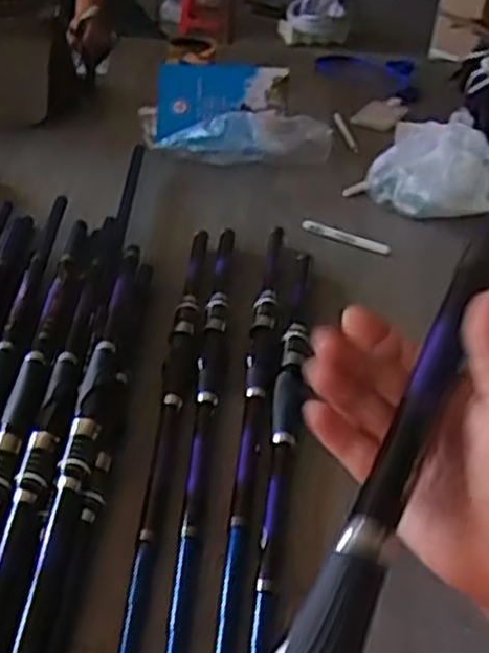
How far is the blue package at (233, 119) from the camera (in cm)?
123.4
